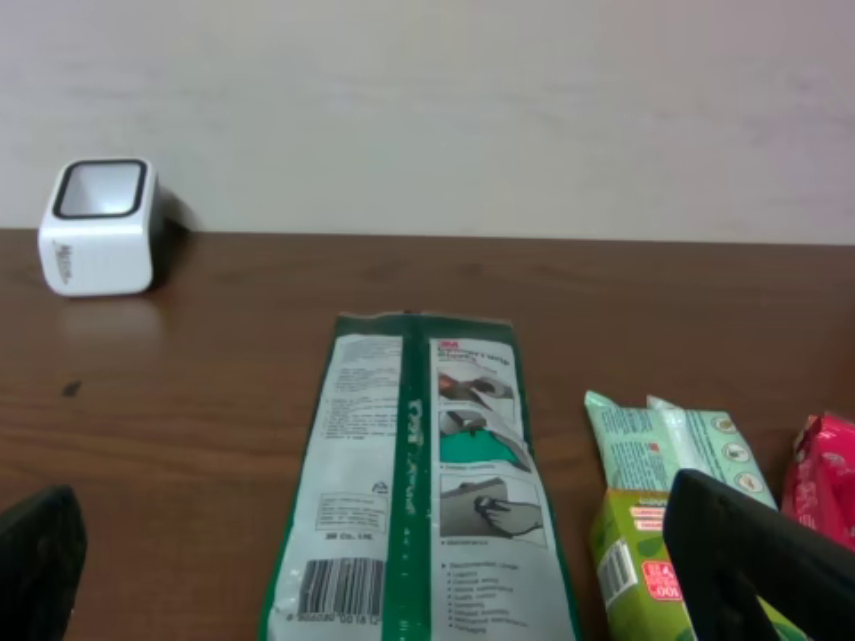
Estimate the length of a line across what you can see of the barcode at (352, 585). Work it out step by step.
True size ≈ 3.5 cm
Opposite edges: (302, 584), (382, 587)
Apparent size = √((382 - 302)² + (587 - 584)²) = 80 px
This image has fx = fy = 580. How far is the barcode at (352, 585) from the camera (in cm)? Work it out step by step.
Depth = focal length × true size / apparent size = 580 × 3.5 / 80 = 25.4 cm
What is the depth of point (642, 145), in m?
0.571
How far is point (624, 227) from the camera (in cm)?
61.7
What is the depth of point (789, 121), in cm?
55.9
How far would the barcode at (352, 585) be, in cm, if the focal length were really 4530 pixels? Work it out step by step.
Depth = focal length × true size / apparent size = 4530 × 3.5 / 80 = 198.2 cm
